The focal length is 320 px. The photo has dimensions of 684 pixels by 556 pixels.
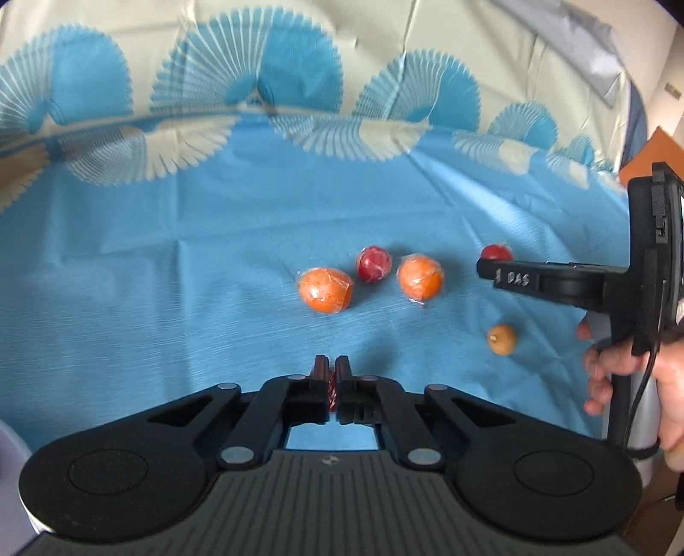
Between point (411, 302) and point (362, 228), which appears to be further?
point (362, 228)

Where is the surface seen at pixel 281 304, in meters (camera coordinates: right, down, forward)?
(-0.040, 0.014, 0.245)

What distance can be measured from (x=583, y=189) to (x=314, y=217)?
0.704 m

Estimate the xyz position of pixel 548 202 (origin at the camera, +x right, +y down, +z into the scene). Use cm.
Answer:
(38.4, -14.9, 45.8)

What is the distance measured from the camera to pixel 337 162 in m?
0.380

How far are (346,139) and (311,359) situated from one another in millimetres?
325

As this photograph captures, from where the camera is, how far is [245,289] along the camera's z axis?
0.247 metres

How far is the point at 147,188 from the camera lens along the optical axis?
296mm

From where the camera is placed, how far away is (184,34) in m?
0.273

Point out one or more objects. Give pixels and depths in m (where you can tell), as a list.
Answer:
- table [171, 265]: 0.245 m
- dark red date [331, 390]

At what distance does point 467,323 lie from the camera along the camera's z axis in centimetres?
26.5

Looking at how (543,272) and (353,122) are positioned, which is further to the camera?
(353,122)

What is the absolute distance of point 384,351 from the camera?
0.235 metres

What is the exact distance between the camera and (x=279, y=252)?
0.275 m

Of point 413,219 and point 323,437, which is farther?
point 413,219

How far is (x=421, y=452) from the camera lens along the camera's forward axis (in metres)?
0.061

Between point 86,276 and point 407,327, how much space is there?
28.1 cm

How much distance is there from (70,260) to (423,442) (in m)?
0.314
